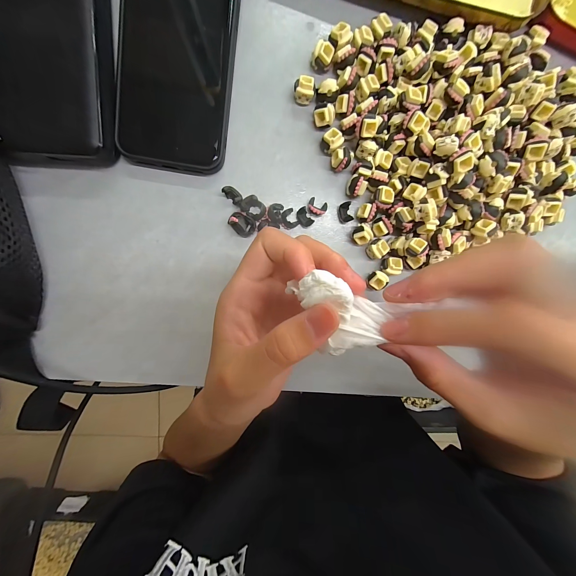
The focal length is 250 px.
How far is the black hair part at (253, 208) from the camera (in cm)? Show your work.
Edges: (243, 198), (263, 217)
Real size ~ 2.2 cm
Size in pixels = sqrt((263 - 243)**2 + (217 - 198)**2) = 28 px
Distance from the camera = focal length * real size / size in pixels = 250 * 2.2 / 28 = 19.6 cm
